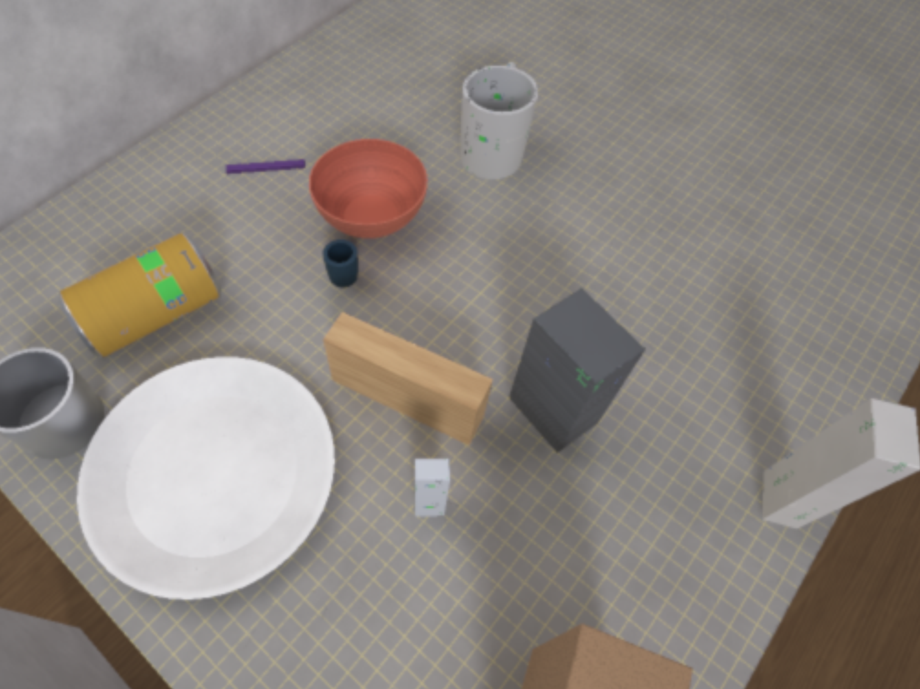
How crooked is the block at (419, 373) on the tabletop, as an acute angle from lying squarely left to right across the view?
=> 25°
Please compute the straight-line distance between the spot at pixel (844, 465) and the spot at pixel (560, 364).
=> 0.191 m
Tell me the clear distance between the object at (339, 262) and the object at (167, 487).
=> 0.108 m
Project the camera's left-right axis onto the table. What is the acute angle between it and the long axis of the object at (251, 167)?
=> 8°
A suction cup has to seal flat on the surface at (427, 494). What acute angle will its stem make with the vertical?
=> 90°
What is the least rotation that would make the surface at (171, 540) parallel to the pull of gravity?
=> 90°
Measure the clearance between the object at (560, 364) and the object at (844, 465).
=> 0.138 m
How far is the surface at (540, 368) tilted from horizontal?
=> 90°
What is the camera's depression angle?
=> 58°
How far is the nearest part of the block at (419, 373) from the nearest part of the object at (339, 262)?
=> 0.074 m
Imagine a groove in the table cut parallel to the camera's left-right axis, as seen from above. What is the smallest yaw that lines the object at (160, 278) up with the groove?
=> 38°
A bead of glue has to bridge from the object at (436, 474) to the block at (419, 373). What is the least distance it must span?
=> 0.051 m
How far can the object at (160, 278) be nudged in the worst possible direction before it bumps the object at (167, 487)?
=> 0.041 m
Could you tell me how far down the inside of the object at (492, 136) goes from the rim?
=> 0.081 m
